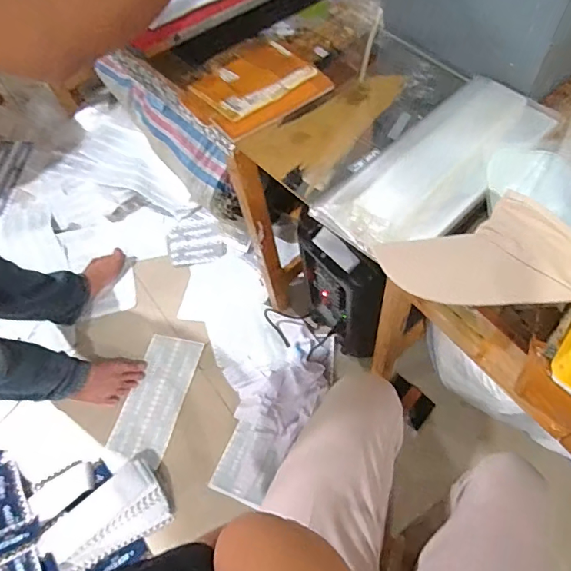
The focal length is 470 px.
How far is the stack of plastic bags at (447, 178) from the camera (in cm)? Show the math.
Edge pixels: (349, 243), (531, 99)
Real span ≈ 30.8 cm
Apparent span = √((531 − 349)² + (243 − 99)²) = 232 px
Distance = focal length × real span / apparent span = 470 × 30.8 / 232 = 62.4 cm
